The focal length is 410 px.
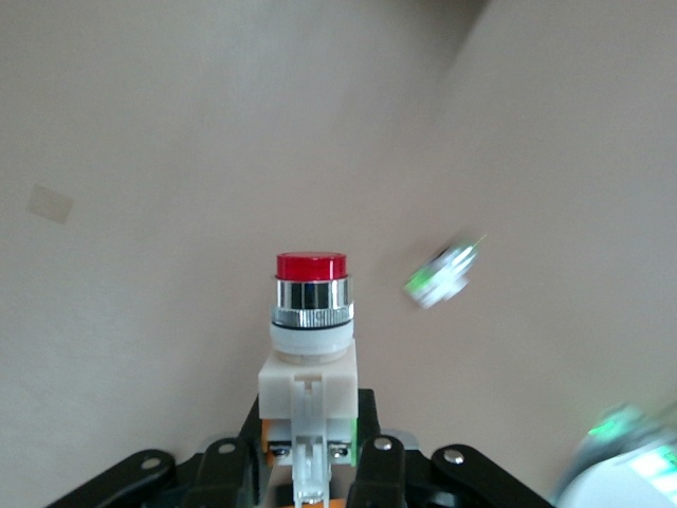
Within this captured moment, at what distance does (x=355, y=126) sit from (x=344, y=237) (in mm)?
102

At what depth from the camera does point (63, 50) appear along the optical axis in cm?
30.9

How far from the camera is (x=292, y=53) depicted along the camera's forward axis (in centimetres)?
34.4

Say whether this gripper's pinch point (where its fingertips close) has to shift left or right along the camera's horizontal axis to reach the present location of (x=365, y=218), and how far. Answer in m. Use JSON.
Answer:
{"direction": "right", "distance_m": 0.033}

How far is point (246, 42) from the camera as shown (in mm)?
335

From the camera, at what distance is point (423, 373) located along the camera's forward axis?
447mm

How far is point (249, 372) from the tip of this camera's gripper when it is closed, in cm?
25.5

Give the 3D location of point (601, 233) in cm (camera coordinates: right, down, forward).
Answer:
(29.0, -2.8, 45.5)

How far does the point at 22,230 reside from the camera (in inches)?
12.99

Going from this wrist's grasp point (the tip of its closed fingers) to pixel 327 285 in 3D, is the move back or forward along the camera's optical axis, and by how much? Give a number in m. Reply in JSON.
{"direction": "back", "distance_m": 0.036}

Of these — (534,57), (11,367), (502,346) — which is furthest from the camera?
(502,346)

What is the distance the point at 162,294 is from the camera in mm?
366

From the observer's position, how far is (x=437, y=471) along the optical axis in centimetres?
10.7

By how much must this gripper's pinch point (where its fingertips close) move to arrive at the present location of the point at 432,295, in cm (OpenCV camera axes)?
(9.6, -2.7, 22.4)

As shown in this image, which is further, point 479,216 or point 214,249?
point 479,216

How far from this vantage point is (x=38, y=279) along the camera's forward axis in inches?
13.42

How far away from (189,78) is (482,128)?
0.883ft

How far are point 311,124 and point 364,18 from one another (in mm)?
100

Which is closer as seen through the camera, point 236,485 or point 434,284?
point 236,485

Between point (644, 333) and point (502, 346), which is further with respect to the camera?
point (644, 333)

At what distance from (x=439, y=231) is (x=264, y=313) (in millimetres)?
190

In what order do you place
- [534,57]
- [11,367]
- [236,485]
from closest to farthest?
1. [236,485]
2. [11,367]
3. [534,57]

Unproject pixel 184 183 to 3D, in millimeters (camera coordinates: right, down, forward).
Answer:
(-134, -64, 349)

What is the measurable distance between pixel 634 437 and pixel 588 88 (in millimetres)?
453

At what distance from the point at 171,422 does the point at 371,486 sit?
366 millimetres

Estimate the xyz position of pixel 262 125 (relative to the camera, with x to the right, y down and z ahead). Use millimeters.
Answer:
(-68, -115, 352)

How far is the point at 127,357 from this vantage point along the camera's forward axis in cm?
37.2
